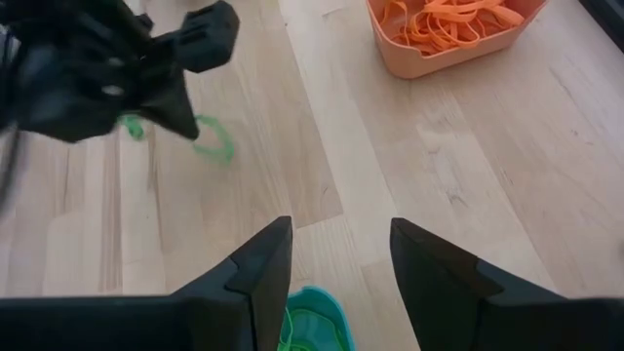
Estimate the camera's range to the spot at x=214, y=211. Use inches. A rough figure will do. 13
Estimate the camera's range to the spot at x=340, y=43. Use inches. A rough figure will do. 14
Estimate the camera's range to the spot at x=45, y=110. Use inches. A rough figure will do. 7
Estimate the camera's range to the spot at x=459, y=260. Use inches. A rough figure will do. 3
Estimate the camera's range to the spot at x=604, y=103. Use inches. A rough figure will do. 11
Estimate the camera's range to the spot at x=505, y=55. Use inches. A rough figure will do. 13
